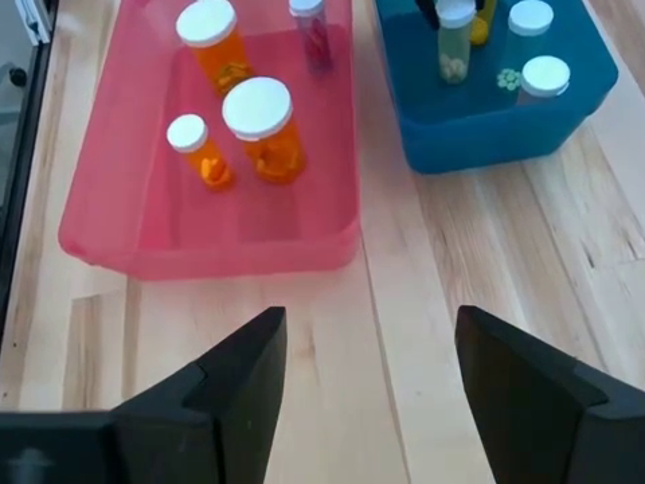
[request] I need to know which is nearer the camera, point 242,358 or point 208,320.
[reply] Point 242,358 is the nearer one.
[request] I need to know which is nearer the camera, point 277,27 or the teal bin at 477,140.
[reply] The teal bin at 477,140 is the nearer one.
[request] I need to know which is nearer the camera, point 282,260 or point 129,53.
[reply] Point 282,260 is the nearer one.
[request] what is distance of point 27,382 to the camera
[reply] Somewhere near 30.3 centimeters.
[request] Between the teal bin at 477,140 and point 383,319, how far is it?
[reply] approx 13.1 centimeters
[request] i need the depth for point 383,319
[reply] Depth: 28.2 centimeters.
